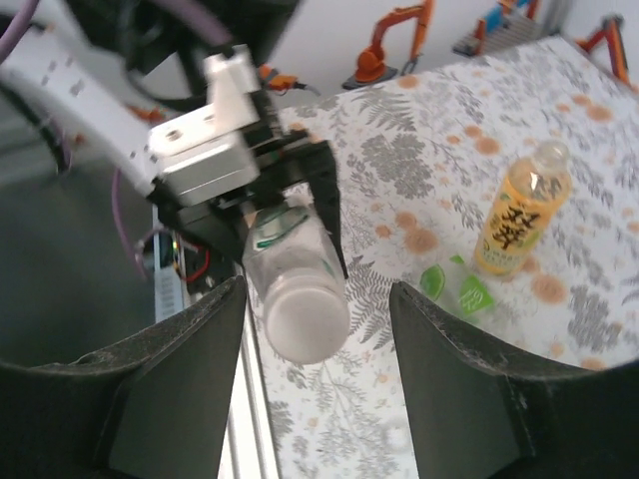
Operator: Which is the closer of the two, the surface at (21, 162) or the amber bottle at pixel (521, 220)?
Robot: the amber bottle at pixel (521, 220)
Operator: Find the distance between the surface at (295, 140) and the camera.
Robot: 247 millimetres
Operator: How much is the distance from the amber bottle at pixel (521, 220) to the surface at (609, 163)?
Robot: 323 millimetres
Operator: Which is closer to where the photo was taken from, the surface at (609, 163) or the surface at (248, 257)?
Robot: the surface at (248, 257)
